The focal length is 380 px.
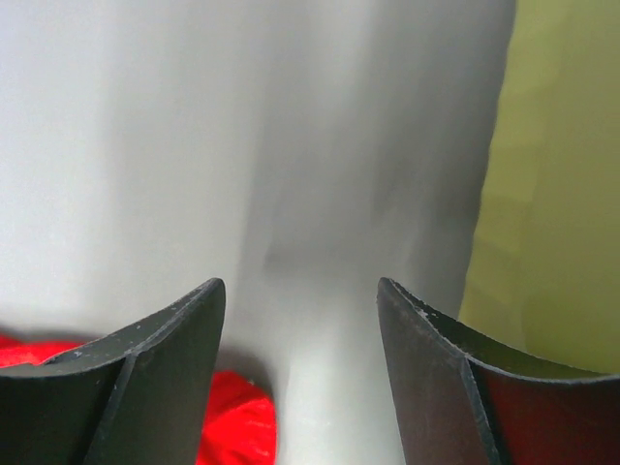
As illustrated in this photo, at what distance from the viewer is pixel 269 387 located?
0.186 meters

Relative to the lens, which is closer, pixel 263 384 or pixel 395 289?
pixel 395 289

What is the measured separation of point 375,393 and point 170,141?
0.498 feet

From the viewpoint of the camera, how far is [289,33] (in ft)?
0.502

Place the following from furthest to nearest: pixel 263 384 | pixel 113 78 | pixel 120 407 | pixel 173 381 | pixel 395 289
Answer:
pixel 263 384
pixel 113 78
pixel 395 289
pixel 173 381
pixel 120 407

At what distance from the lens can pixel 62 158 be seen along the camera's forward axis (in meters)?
0.162

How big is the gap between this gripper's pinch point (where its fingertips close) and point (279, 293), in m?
0.029

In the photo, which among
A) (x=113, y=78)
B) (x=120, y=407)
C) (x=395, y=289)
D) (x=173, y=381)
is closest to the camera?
(x=120, y=407)

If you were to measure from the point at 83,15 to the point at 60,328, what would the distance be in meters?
0.138

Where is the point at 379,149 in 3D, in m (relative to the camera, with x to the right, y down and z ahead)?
(0.030, -0.037, 0.163)

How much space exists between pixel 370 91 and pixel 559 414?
0.138 metres

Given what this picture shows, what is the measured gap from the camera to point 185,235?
0.170 m

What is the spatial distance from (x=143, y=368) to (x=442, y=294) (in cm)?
14.0

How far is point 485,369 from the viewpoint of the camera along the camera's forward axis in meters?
0.064

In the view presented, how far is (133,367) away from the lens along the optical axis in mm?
70

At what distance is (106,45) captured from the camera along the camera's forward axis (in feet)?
0.505

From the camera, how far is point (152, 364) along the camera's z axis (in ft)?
0.258

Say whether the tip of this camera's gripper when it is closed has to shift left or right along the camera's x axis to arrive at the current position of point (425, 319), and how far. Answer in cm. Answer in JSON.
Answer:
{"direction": "right", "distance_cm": 3.4}

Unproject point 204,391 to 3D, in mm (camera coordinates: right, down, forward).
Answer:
(-33, 49, 119)

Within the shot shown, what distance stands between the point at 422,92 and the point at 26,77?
165 mm

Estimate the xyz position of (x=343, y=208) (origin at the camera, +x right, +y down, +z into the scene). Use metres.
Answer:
(0.015, -0.012, 0.168)

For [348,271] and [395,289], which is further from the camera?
[348,271]

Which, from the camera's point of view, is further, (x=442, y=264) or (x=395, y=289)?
(x=442, y=264)

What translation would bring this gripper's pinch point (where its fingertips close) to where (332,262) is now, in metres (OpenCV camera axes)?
(0.014, -0.008, 0.024)

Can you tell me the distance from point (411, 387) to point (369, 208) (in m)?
0.084

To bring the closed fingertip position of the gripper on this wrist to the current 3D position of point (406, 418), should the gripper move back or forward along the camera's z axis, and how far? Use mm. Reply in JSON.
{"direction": "back", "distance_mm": 40}

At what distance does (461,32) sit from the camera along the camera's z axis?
154mm
